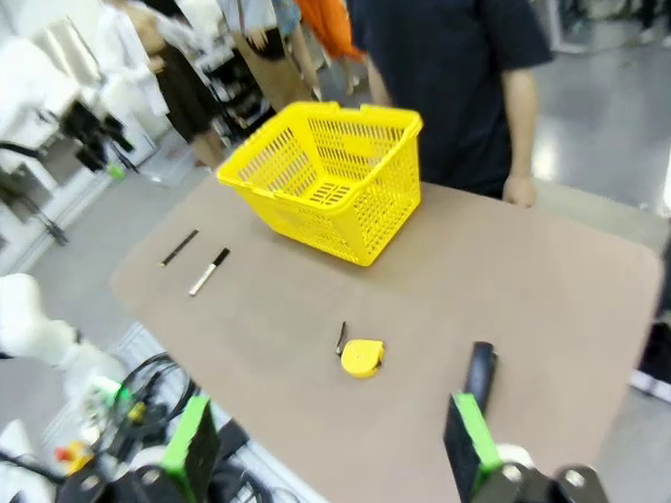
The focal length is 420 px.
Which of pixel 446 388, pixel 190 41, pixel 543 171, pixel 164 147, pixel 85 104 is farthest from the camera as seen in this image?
pixel 164 147

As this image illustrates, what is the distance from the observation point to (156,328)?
34.56 inches

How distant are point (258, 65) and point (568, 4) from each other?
2.768m

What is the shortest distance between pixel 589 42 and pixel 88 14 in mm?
4669

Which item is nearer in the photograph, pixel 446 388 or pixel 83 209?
pixel 446 388

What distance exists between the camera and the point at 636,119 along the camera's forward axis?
2040 millimetres

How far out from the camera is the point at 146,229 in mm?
3090

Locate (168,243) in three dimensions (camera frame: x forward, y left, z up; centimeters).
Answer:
(109.0, 45.0, 2.5)

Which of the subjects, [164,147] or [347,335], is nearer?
[347,335]

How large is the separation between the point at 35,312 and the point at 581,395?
1.042 meters

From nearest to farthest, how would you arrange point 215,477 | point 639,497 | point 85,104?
point 85,104 → point 215,477 → point 639,497

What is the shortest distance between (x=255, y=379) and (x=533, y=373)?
0.449 meters

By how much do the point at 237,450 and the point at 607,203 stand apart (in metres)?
1.905

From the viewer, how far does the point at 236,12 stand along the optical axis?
6.233 ft

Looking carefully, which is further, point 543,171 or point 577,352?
point 543,171

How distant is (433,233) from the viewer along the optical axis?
77.1 centimetres

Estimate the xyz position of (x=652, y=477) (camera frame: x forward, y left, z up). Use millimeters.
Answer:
(953, -1035, -712)

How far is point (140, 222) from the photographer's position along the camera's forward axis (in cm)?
320.5

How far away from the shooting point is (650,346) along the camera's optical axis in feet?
3.752

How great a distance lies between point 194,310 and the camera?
0.873m

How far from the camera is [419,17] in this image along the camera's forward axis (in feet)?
2.426

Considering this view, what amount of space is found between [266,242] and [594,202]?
1656 mm

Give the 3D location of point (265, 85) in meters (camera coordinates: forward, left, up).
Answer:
(2.229, 0.382, 0.930)
